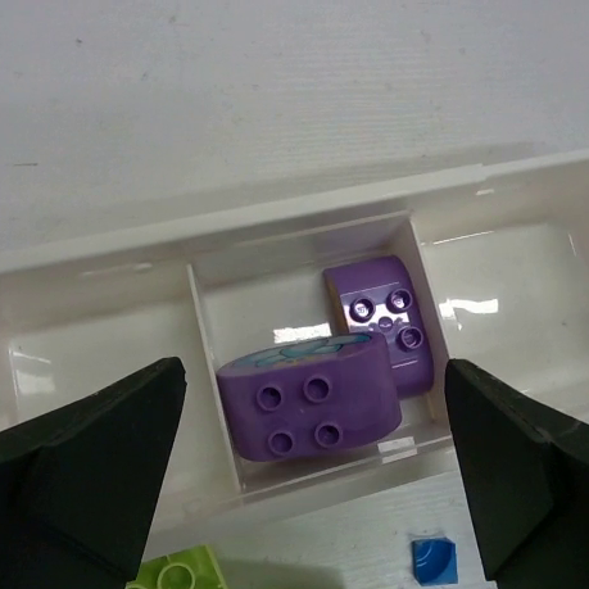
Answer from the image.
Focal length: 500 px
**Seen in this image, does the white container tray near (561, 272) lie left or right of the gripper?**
right

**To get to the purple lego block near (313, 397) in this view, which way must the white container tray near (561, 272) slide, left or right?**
left

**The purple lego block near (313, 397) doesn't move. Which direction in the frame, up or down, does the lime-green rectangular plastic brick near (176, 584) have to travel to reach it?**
up

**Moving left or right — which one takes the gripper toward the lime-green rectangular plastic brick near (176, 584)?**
left

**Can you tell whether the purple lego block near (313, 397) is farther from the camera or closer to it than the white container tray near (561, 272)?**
closer

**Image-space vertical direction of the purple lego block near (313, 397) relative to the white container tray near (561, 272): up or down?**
down

